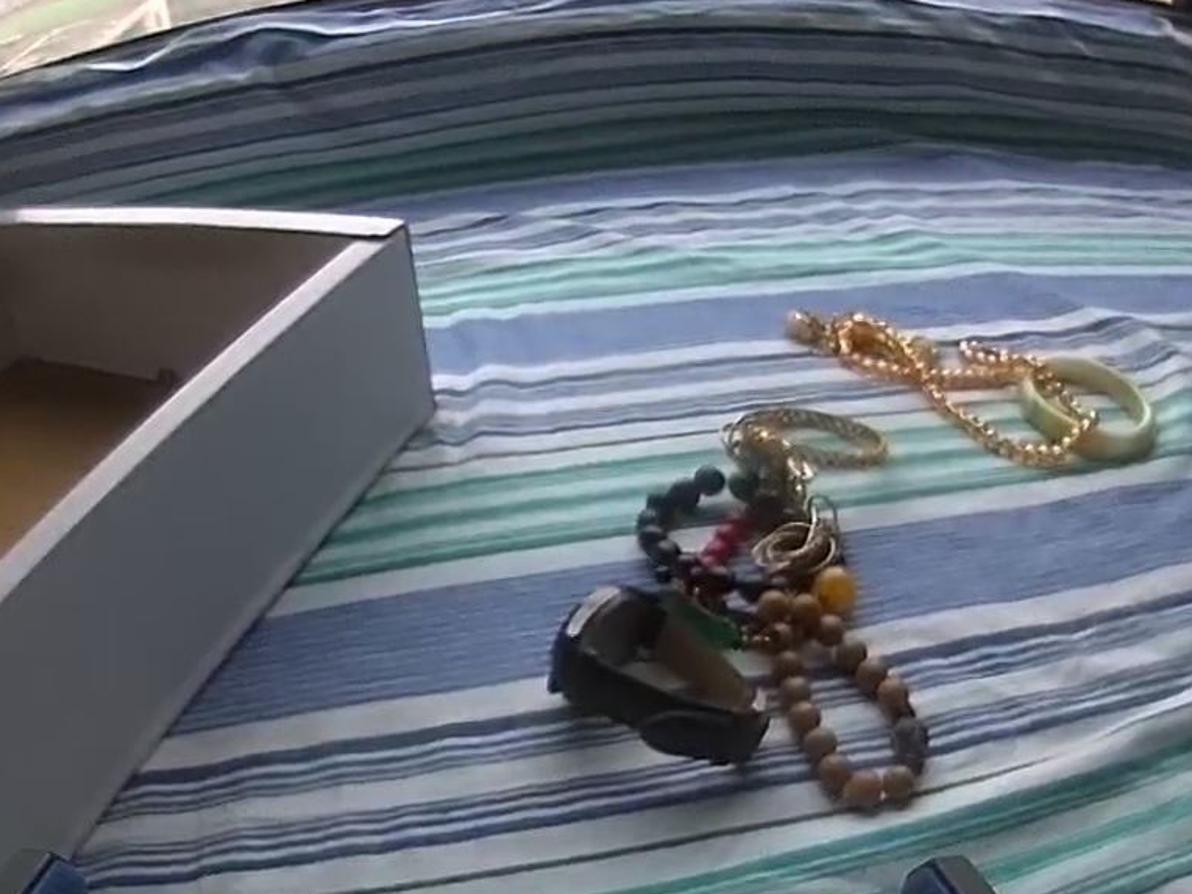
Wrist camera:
the black watch longest dimension (centimeters) = 7
